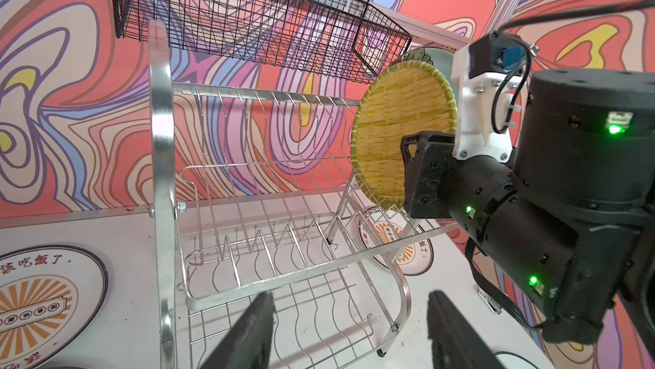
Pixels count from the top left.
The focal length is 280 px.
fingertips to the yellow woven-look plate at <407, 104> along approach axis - 30.0 centimeters
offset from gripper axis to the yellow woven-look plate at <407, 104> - right by 8.1 centimeters; down by 2.8 centimeters
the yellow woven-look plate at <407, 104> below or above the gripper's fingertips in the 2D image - above
